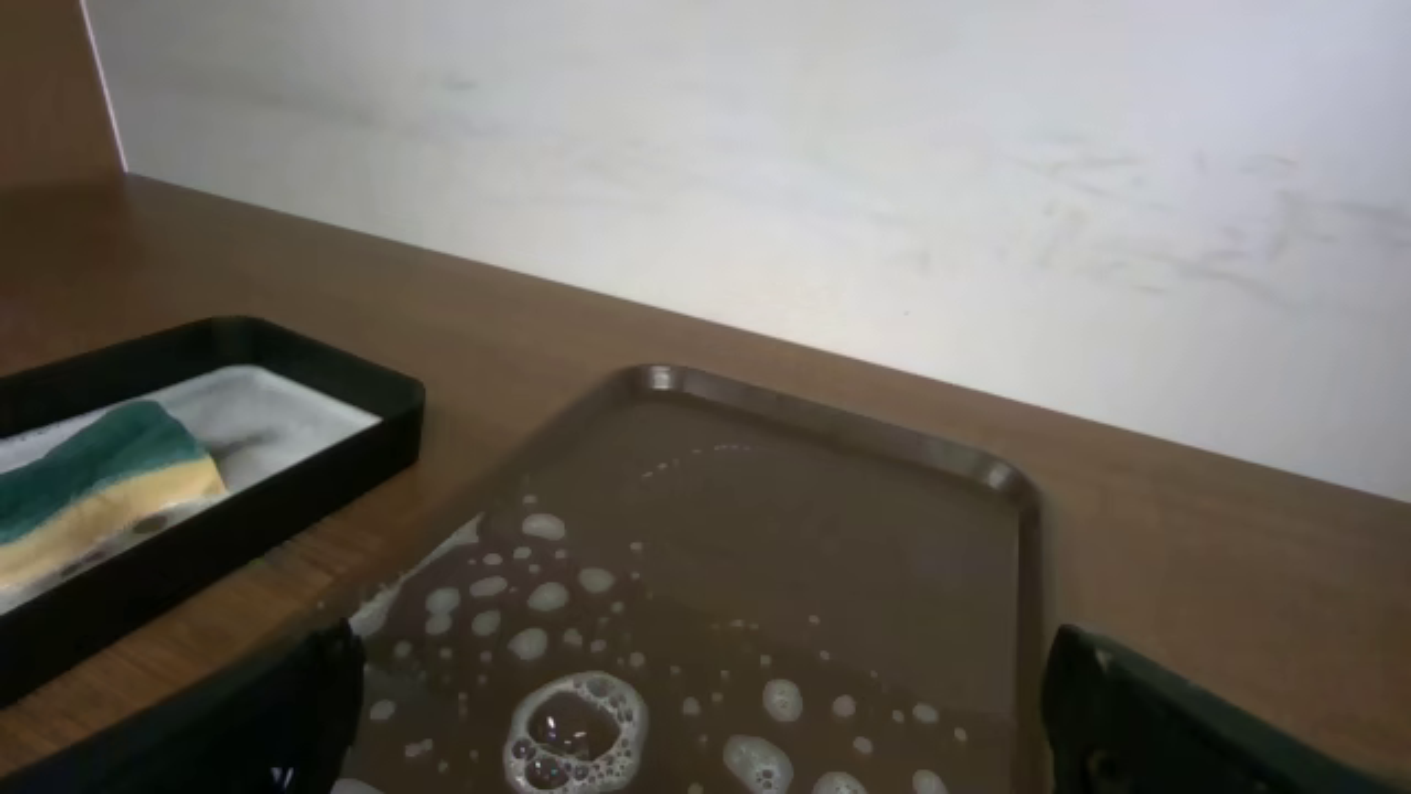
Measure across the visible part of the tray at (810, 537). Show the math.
Real size ≈ 32.9 cm
Edges: (402, 578), (1037, 578)
Size in pixels = 1037 − 402 = 635 px
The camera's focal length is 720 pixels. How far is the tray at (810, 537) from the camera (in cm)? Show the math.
Depth = focal length × real size / size in pixels = 720 × 32.9 / 635 = 37.3 cm
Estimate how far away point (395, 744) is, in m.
0.263
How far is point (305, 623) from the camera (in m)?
0.309
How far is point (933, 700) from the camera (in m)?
0.310
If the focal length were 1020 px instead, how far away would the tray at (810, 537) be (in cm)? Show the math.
Depth = focal length × real size / size in pixels = 1020 × 32.9 / 635 = 52.8 cm
